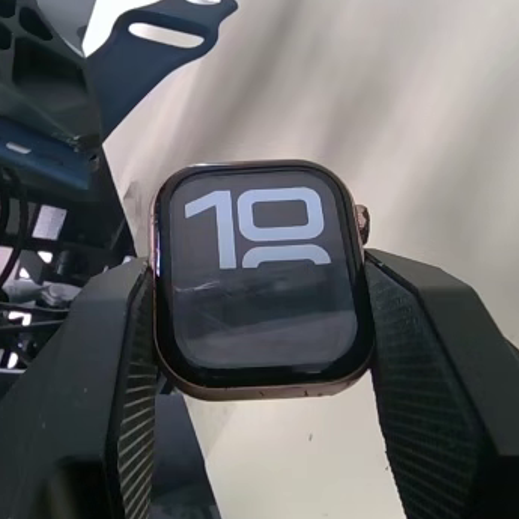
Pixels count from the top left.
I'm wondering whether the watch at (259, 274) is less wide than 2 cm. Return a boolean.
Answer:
False
